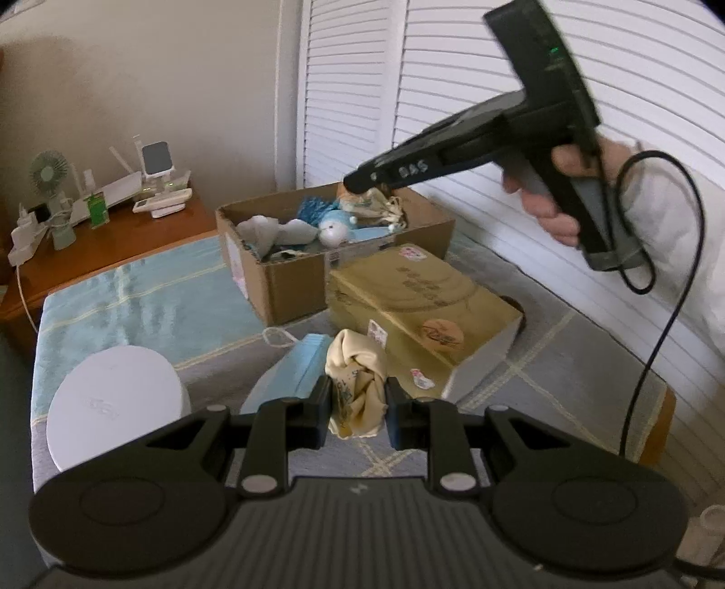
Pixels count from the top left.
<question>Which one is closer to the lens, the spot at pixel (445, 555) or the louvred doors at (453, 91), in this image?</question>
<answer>The spot at pixel (445, 555).</answer>
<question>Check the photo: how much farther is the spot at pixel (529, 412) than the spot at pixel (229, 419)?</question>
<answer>Approx. 15.3 centimeters.</answer>
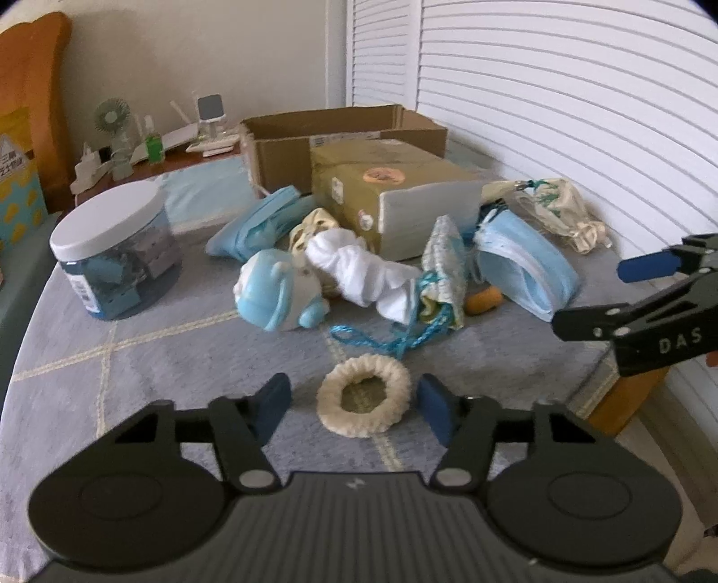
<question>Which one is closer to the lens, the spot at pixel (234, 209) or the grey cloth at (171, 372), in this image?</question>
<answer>The grey cloth at (171, 372).</answer>
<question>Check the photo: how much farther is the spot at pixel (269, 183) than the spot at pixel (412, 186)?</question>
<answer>Approx. 10.1 centimeters.</answer>
